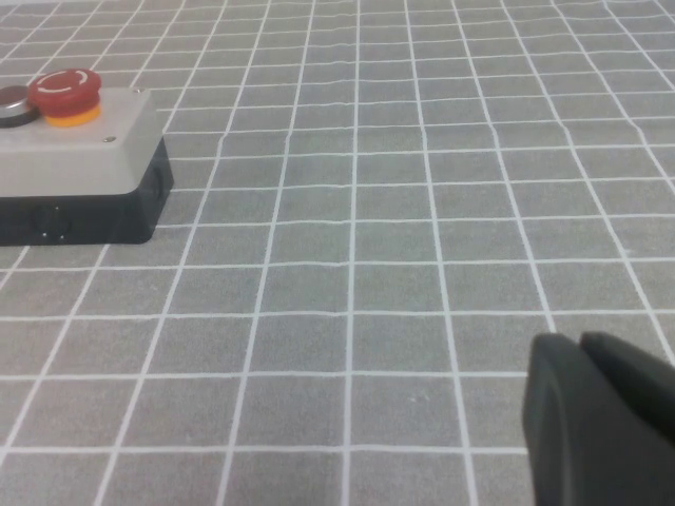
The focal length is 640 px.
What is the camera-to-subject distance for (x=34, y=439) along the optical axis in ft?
0.893

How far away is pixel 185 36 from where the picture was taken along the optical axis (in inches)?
24.70

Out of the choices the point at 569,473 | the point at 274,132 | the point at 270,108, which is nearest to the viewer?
the point at 569,473

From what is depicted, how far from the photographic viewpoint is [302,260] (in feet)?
1.159

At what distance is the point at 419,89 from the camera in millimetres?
509

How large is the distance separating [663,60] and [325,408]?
1.427 feet

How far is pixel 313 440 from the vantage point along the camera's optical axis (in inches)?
10.36

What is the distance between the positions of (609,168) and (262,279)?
233 millimetres

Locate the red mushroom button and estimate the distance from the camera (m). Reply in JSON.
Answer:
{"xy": [63, 94], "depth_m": 0.338}

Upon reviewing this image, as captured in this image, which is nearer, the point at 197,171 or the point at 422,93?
the point at 197,171

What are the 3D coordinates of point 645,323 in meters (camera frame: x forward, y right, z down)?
(0.303, 0.149, 0.030)

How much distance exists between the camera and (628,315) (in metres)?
0.307

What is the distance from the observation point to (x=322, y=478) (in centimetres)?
25.0

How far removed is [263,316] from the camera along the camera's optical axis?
321mm

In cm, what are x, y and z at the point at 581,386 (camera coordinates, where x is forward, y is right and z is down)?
(8.1, 3.2, 1.6)

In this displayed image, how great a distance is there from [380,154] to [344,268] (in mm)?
121

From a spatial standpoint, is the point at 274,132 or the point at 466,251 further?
the point at 274,132

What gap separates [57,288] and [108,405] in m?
0.094
